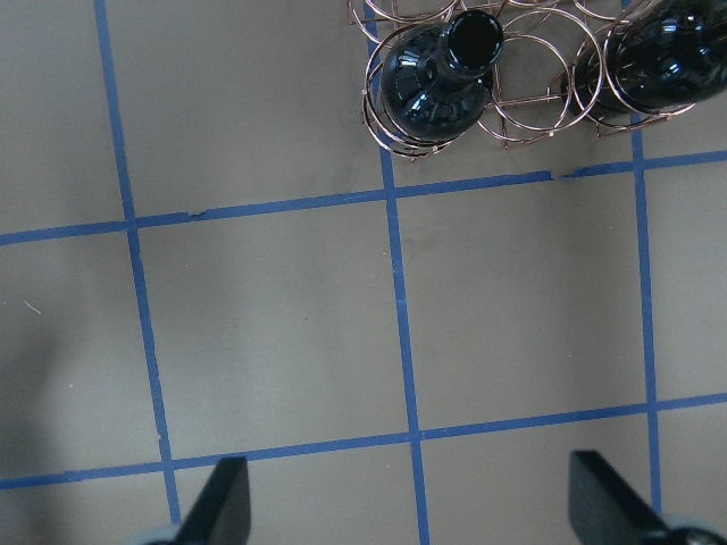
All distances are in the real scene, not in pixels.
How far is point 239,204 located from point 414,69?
23.8 cm

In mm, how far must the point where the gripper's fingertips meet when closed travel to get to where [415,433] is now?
378

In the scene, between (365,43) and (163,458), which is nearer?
(365,43)

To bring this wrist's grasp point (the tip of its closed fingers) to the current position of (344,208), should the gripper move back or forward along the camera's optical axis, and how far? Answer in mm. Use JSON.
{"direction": "forward", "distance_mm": 337}

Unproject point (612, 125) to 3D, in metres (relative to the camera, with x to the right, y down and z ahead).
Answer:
(0.204, -0.121, 0.440)

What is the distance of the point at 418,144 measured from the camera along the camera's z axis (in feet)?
1.252

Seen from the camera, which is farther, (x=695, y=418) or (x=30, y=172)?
(x=695, y=418)

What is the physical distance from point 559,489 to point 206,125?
0.498 meters

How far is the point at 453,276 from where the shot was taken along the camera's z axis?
1.661 feet

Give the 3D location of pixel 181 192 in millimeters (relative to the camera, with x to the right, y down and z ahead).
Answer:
(-177, -72, 491)

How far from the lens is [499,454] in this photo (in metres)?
0.527

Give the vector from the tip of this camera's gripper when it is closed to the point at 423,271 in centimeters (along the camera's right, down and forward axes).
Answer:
(4.0, -5.7, 34.5)

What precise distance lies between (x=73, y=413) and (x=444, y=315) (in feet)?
1.230

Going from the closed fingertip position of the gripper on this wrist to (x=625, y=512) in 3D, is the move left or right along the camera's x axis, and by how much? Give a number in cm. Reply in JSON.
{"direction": "right", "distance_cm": 4.5}

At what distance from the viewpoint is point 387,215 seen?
49.8cm

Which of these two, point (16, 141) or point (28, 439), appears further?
point (28, 439)

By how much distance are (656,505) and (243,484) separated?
549mm

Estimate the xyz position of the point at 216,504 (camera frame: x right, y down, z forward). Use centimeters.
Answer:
(-3.5, 5.3, 11.8)

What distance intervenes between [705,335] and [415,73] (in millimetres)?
410

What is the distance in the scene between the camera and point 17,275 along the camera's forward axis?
1.623 ft

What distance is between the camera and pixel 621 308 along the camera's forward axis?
1.685 feet

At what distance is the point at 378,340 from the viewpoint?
20.11 inches

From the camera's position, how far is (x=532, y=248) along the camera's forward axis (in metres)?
0.505

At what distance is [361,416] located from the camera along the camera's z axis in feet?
1.701

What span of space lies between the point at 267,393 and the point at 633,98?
15.83 inches
